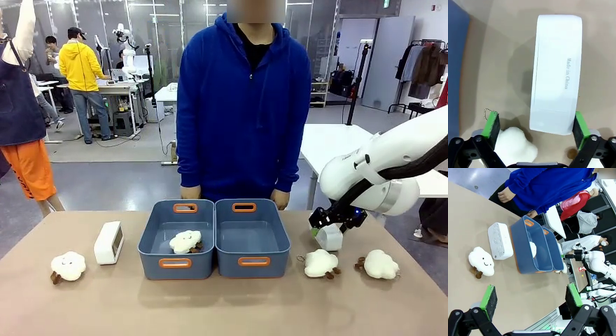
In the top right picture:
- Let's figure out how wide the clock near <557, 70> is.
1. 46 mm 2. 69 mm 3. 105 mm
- 1
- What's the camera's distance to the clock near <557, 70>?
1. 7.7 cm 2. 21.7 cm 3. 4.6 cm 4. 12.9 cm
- 4
